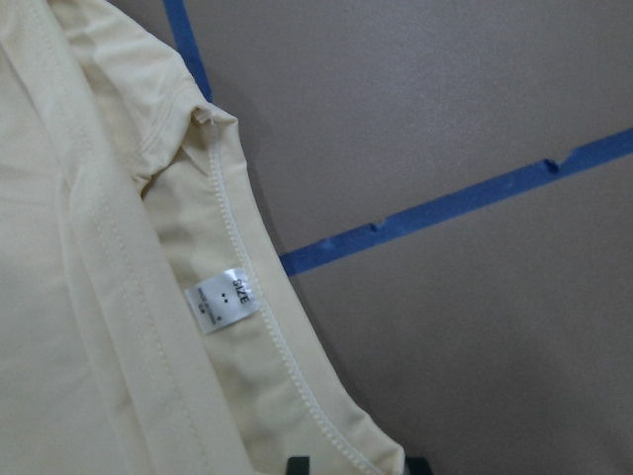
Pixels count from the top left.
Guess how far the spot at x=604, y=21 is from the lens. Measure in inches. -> 7.7 inches
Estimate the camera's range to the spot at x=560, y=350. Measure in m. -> 0.166 metres
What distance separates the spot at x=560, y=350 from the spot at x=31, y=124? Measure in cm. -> 26.2 centimetres
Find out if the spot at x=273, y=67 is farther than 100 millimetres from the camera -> yep
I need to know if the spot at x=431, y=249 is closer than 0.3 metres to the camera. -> yep
